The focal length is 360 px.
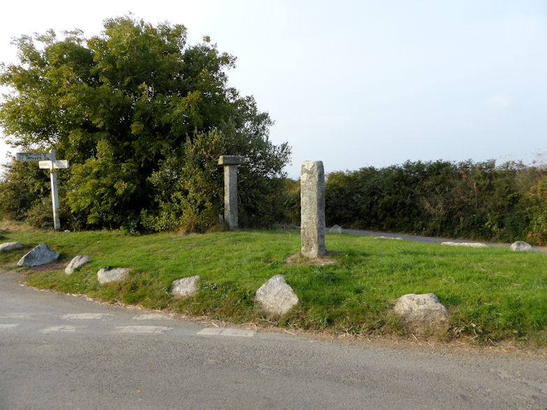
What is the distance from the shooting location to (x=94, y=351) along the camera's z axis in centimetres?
435

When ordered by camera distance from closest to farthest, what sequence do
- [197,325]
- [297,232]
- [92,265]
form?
[197,325] → [92,265] → [297,232]

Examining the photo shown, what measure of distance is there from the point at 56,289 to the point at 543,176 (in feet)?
49.2

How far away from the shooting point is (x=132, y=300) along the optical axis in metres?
6.48

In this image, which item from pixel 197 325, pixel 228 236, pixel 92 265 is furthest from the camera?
pixel 228 236

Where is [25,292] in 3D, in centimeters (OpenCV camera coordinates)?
(-523, 185, 764)

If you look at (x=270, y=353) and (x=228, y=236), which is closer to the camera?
(x=270, y=353)

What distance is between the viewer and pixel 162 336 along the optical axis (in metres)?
4.84

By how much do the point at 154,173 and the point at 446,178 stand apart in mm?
11640

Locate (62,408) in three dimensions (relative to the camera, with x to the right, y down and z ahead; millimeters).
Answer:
(-1811, 1748, 3113)

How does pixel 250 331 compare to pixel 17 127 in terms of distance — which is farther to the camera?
pixel 17 127

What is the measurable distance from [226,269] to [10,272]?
6.41m

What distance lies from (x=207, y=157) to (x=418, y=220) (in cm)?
931

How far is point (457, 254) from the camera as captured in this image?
707 cm

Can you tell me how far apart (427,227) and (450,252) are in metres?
8.32

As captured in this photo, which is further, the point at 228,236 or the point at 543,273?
the point at 228,236

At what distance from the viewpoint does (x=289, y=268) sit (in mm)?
6500

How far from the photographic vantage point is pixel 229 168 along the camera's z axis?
40.0 feet

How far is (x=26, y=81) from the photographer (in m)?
13.9

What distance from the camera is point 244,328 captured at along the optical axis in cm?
509

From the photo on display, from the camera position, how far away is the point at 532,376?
3518 millimetres

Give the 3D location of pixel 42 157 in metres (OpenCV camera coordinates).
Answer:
(-8.61, -1.79, 13.55)

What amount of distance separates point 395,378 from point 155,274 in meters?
5.06
